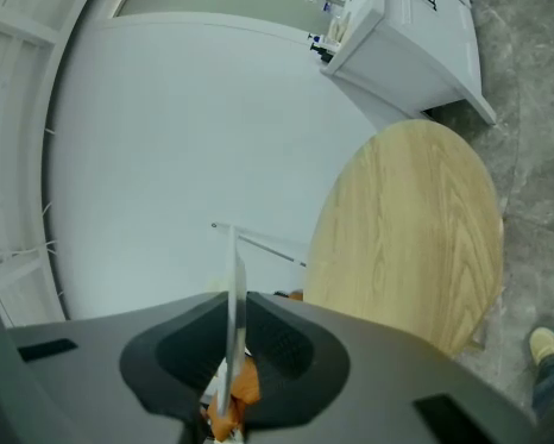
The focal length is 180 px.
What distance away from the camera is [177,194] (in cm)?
93.4

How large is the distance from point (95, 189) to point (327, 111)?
5.226ft

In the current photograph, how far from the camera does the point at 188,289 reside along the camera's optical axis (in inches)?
44.92

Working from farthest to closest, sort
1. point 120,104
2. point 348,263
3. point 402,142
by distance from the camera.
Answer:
point 120,104, point 348,263, point 402,142

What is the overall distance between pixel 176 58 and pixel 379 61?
1.055m

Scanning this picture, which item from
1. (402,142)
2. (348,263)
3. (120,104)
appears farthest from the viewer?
(120,104)

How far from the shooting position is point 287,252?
3.578ft

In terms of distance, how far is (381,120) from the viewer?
2.925ft

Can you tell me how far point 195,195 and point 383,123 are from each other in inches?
45.64

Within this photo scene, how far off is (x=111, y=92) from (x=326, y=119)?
1361 millimetres

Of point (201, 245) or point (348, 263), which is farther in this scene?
point (201, 245)

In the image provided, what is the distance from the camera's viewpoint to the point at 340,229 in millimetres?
516

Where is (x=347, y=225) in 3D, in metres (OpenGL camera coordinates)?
(0.191, -0.011, -0.484)

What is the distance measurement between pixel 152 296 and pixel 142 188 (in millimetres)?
859

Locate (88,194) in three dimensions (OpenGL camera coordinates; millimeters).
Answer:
(-1359, 178, -871)

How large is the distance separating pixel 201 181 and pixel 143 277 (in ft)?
2.932

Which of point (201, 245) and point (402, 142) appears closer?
point (402, 142)

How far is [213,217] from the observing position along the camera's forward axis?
992mm

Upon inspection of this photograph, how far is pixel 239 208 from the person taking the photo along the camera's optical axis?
0.988m

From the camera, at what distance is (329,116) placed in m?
0.868

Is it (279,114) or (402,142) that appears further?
(279,114)

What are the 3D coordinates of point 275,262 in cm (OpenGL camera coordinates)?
(-0.8, -24.9, -110.5)

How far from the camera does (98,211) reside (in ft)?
3.007
